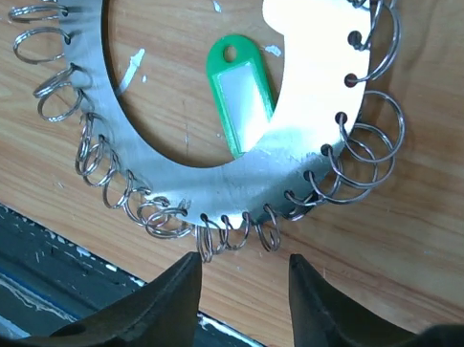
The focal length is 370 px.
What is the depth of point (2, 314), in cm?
31.0
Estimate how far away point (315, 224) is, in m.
0.152
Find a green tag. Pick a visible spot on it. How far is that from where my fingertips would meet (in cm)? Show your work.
Where the fingertips would meet: at (244, 263), depth ~ 14.9 cm
Green tag: at (241, 97), depth ~ 14.1 cm
Forward = object depth - fingertip depth = 14.1 - 14.9 = -0.8 cm
Right of the fingertips ~ -0.1 cm
Down from the fingertips ~ -6.4 cm
Distance = sqrt(forward**2 + right**2 + down**2) = sqrt((-0.8)**2 + (-0.1)**2 + (-6.4)**2) = 6.5 cm
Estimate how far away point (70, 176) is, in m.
0.206
